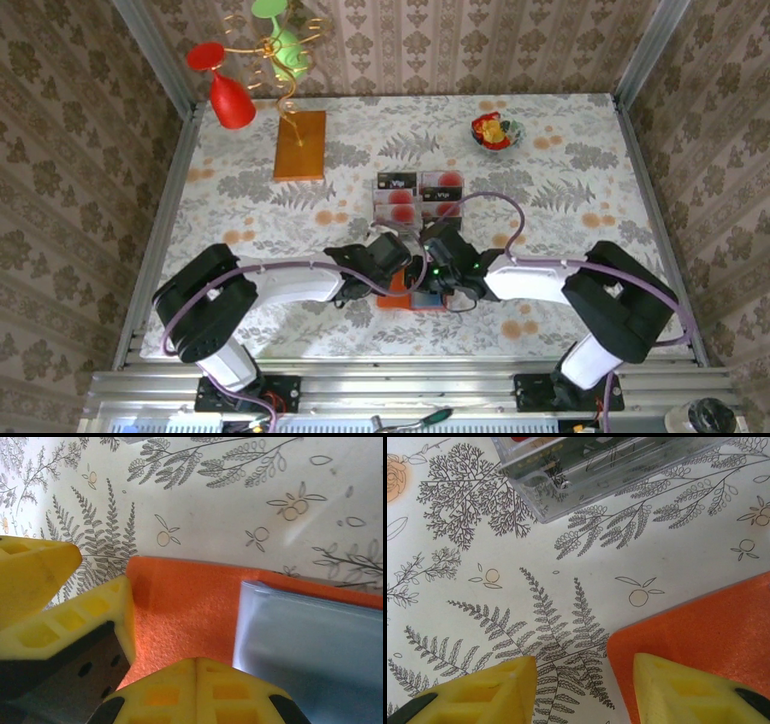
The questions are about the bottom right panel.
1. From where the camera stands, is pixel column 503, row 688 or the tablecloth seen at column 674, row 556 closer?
It looks like pixel column 503, row 688 is nearer.
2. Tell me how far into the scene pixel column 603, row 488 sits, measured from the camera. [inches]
I'd estimate 4.4 in.
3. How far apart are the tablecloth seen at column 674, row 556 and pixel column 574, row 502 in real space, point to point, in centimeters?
It's about 5.4 cm.
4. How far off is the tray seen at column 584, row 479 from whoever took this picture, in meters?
I'd estimate 0.116 m.
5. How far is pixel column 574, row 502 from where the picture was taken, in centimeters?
About 11.4 cm.
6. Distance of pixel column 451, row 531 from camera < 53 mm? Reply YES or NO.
NO
